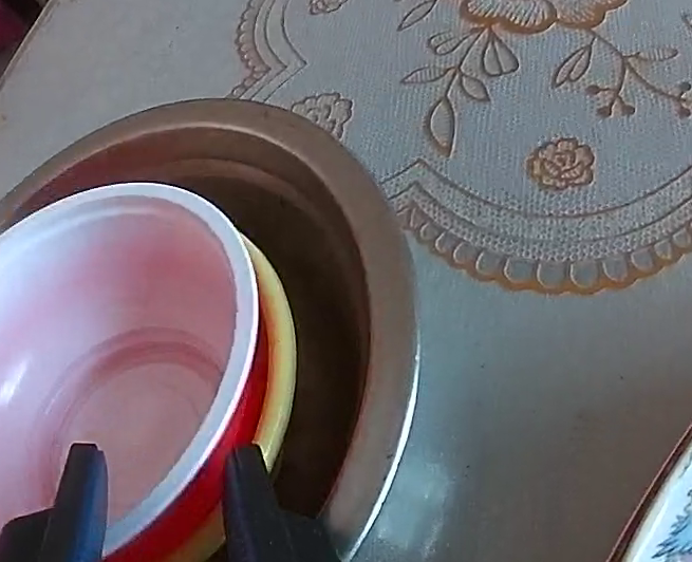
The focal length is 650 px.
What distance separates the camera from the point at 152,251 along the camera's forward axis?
0.172 m

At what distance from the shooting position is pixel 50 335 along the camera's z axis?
0.184 metres

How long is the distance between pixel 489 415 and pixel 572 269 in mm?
47

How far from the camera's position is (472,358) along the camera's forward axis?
0.174 m

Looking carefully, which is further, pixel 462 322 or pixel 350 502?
pixel 462 322

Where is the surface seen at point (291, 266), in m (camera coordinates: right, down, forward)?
(-0.014, -0.004, 0.162)

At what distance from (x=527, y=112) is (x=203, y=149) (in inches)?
4.22

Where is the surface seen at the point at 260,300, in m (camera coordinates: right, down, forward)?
(-0.019, 0.004, 0.146)

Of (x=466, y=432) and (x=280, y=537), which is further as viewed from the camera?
(x=466, y=432)

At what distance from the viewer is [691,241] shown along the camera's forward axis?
165mm

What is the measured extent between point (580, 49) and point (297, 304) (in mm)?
142

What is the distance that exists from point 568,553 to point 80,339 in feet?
0.500

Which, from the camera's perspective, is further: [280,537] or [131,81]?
[131,81]

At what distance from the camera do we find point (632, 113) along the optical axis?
191mm

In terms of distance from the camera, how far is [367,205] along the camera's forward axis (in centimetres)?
14.3

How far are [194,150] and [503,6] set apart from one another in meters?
0.138

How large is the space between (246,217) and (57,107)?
21.7 centimetres

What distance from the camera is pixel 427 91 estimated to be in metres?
0.227

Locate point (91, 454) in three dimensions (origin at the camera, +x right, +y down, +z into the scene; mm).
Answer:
(-45, 32, 109)

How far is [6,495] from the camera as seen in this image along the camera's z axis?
6.30 inches

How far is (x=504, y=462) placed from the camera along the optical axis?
0.157 metres

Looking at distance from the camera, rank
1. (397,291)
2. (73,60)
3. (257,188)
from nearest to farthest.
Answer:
(397,291)
(257,188)
(73,60)

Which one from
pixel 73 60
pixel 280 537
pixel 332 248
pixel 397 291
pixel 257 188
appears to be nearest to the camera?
pixel 280 537
